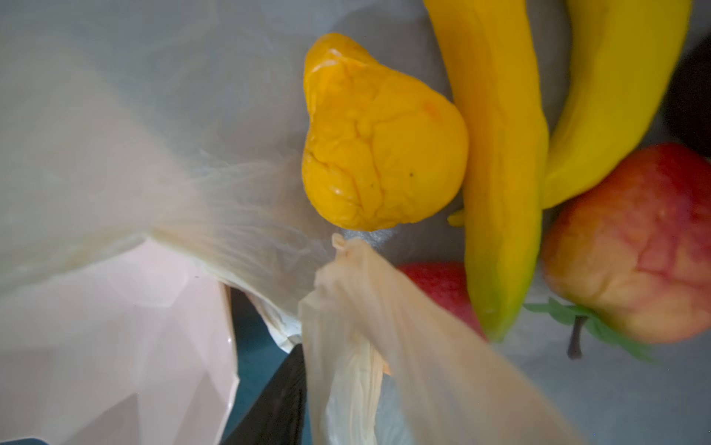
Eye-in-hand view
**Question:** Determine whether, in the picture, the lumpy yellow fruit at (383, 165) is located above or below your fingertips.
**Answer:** above

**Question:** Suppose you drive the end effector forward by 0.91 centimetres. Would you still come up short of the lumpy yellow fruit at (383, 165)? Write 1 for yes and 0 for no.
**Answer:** 1

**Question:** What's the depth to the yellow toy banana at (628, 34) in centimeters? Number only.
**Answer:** 8.4

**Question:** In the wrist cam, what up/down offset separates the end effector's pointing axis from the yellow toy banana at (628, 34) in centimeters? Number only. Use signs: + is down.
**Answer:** -10.1

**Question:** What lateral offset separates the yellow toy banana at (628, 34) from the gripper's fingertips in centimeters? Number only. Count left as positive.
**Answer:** -9.0

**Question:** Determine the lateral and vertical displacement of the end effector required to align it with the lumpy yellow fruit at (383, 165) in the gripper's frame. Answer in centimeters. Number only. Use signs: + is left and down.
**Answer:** (-0.8, -6.4)

